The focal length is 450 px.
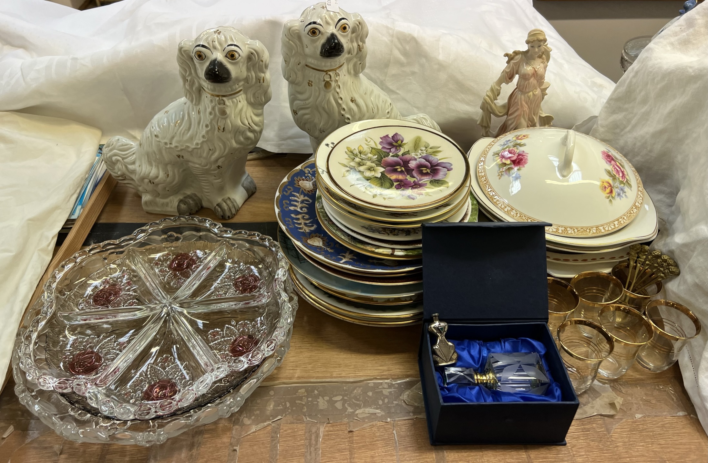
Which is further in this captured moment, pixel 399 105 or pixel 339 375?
pixel 399 105

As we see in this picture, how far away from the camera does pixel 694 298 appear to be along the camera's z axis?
651 millimetres

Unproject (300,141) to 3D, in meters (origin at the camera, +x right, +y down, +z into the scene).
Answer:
(-0.13, -0.21, 1.07)

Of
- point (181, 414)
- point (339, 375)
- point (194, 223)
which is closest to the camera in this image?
point (181, 414)

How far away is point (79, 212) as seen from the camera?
2.90 ft

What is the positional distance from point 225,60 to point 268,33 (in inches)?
15.3

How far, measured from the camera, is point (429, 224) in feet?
2.00

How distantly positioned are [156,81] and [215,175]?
356mm

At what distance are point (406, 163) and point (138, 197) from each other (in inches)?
24.3

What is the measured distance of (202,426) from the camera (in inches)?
24.3

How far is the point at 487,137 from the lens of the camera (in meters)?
0.86

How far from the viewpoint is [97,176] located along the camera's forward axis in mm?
963

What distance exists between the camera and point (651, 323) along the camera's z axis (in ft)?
2.11

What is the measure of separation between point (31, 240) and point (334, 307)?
1.86ft

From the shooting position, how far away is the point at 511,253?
0.63m

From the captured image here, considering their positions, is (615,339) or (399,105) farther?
(399,105)

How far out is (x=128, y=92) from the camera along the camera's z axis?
1.03 meters

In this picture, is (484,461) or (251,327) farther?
(251,327)

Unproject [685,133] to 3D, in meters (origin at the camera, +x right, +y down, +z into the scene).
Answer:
(0.56, -0.17, 0.75)

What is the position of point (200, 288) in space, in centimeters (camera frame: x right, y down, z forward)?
(-26, 10, 76)

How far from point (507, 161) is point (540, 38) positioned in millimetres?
213

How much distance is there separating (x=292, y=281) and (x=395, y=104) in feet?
1.82

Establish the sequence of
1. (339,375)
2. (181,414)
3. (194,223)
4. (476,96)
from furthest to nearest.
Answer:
(476,96) → (194,223) → (339,375) → (181,414)
